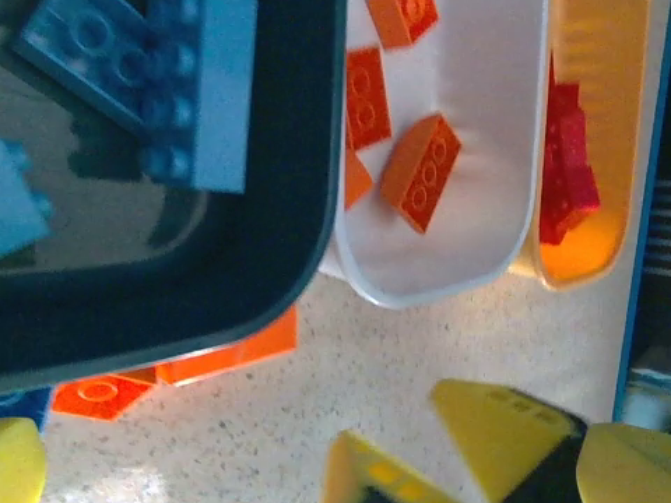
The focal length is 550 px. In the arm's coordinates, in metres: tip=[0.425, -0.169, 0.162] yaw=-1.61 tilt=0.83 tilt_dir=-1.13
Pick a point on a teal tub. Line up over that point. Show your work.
Teal tub: pixel (92, 320)
Where the gripper would land: (98, 340)
Offset right in the picture ≈ 0.007 m
Offset up in the picture ≈ 0.000 m
Picture right, in the arm's axes = (cos(yaw), sin(yaw)) = (cos(-1.61), sin(-1.61)) = (-0.039, -0.999)
Picture up, in the arm's axes = (-sin(yaw), cos(yaw)) = (0.999, -0.039)
Move = offset right × picture right + offset up × picture up = 0.007 × (-0.039, -0.999) + 0.000 × (0.999, -0.039) = (0.000, -0.007) m
Goal = tip + move = (0.425, -0.169) + (0.000, -0.007) = (0.425, -0.176) m
Length of the move = √(0.000² + (-0.007)²) = 0.007 m
Lined up before the move (within 0.02 m)? 0.007 < 0.02, so yes
